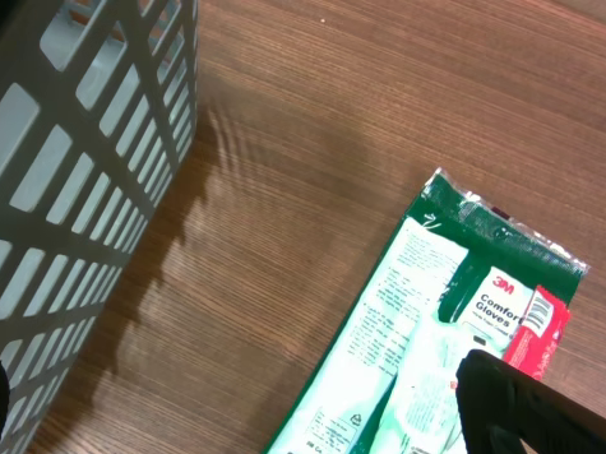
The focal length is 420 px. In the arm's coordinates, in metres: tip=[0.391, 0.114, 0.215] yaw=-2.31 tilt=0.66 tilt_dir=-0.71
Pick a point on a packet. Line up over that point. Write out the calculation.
Packet: pixel (458, 246)
Where the gripper would land: (247, 336)
Gap right in the picture ≈ 0.164 m
Gap up in the picture ≈ 0.068 m
Picture right, in the arm's axes = (cos(yaw), sin(yaw)) = (cos(-2.31), sin(-2.31)) = (-0.674, -0.739)
Picture up, in the arm's axes = (-sin(yaw), cos(yaw)) = (0.739, -0.674)
Move = gap right · picture right + gap up · picture up = 0.164 · (-0.674, -0.739) + 0.068 · (0.739, -0.674) = (-0.060, -0.167) m
Target = tip + move = (0.391, 0.114) + (-0.060, -0.167) = (0.331, -0.053) m
Distance to move = √((-0.060)² + (-0.167)²) = 0.177 m
Lined up before the move (within 0.02 m)? 0.177 ≥ 0.02, so no
